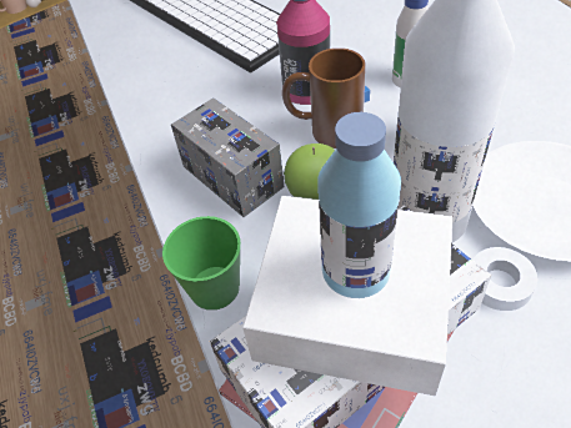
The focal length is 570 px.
is the bottle at pixel [357, 209] more distant from the lens than the box at pixel [347, 327] no
What's the depth of point [61, 252] in this frame? 57.5 inches
Give the depth of point [143, 242] relative to the camera. 57.5 inches
In terms of depth, which comes first from the camera: point [244, 147] or point [396, 202]? point [396, 202]
is point [469, 210] nearer to camera compared to point [426, 384] no
